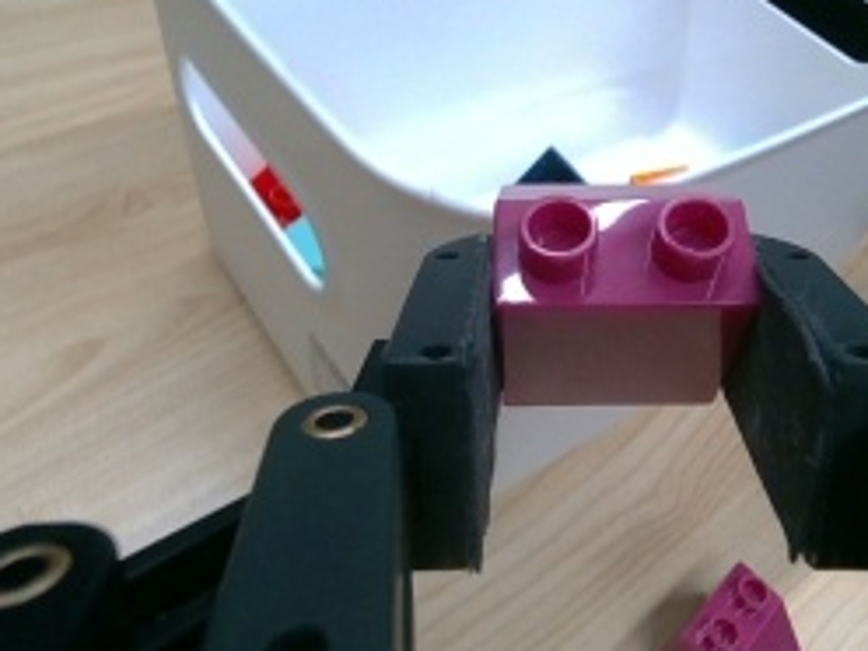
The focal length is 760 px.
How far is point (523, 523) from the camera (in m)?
0.251
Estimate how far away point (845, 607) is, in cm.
25.4
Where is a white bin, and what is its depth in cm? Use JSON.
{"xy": [453, 1], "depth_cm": 32.0}
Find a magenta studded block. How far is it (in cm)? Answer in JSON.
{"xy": [624, 260], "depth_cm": 9.5}
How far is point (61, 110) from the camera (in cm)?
33.5
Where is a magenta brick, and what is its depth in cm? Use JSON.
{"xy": [736, 638], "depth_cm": 20.9}
